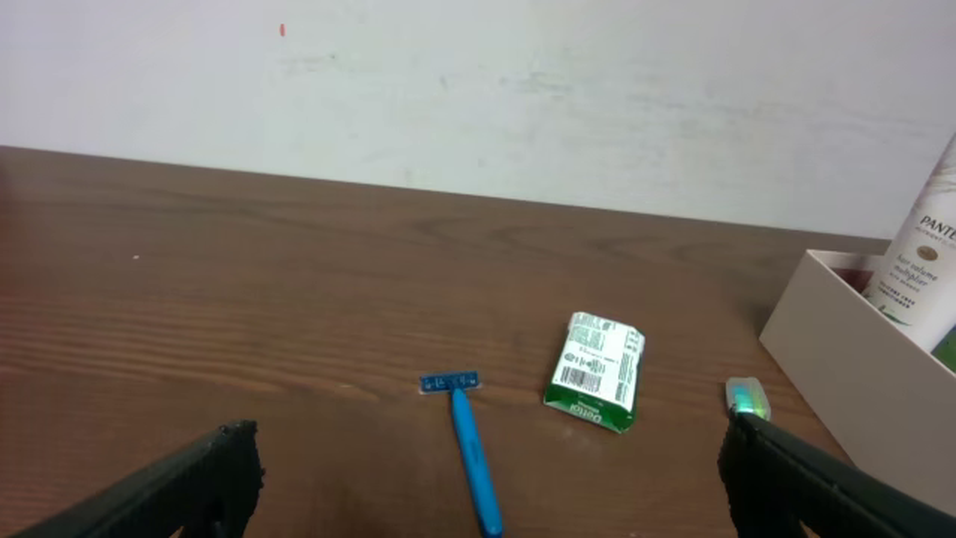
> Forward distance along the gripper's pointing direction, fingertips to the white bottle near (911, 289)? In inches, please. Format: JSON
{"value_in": 7.8}
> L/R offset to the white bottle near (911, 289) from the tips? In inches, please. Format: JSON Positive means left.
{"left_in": -10.7}
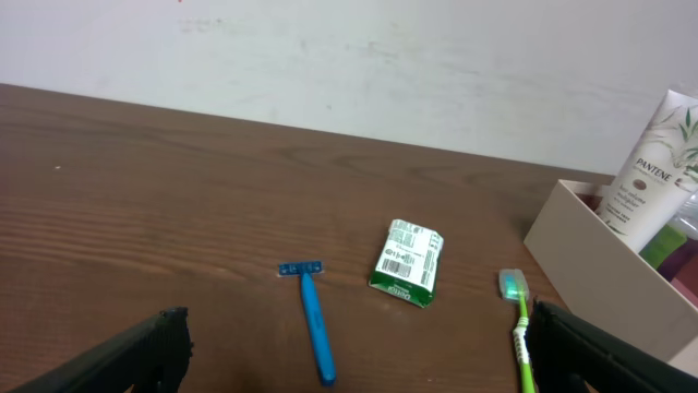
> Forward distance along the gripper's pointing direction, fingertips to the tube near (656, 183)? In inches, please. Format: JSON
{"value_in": 8.0}
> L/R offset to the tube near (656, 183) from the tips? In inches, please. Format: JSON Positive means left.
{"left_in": -10.2}
